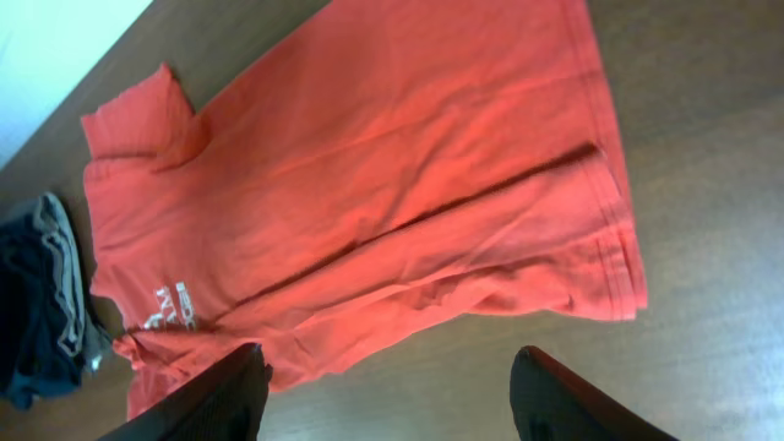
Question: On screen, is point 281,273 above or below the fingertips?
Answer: Above

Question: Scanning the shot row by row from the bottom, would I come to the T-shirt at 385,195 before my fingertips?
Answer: No

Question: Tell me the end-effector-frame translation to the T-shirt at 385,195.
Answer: Left 0.5 centimeters, down 6.6 centimeters and forward 28.4 centimeters

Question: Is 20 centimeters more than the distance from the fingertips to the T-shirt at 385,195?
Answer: No

